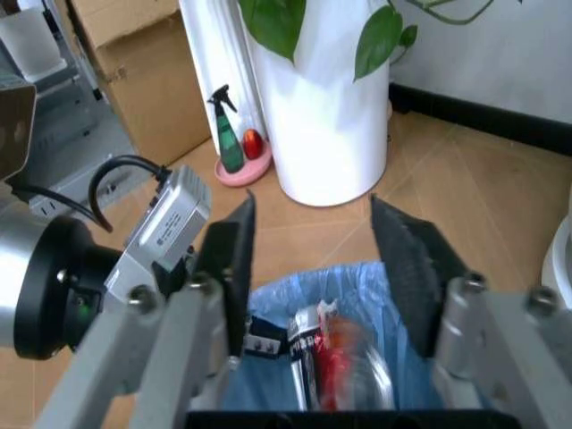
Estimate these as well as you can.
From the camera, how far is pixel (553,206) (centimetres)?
66.0
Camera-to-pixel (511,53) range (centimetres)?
75.6
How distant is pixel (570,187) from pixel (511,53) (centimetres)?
29.3
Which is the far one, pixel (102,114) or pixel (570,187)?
pixel (102,114)
